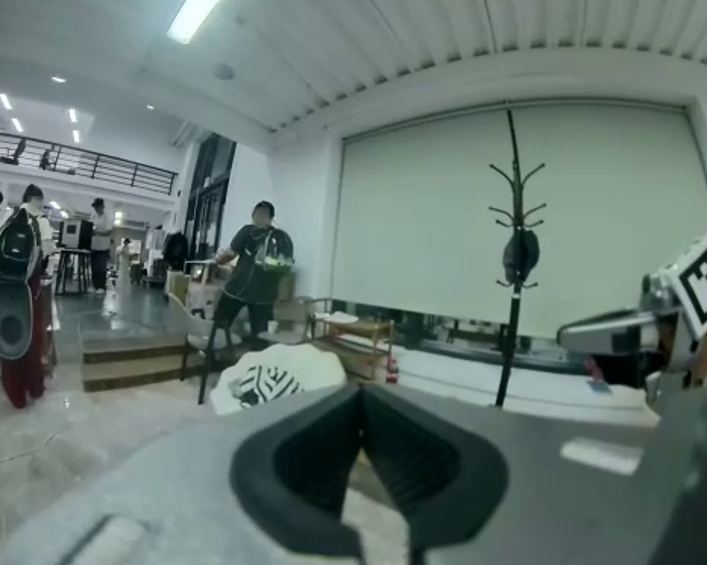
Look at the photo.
[INFO] farther object (point <440, 295> | point <522, 236>): point <440, 295>
[INFO] point <275, 140> → point <440, 295> length (m): 3.01
[INFO] point <337, 334> depth from viewpoint (m): 2.30
[INFO] est. distance point <442, 170> to point <257, 78> (m): 2.12
[INFO] nearest pick (point <275, 140>, point <487, 140>): point <487, 140>
[INFO] point <442, 170> range from camera (m): 1.83
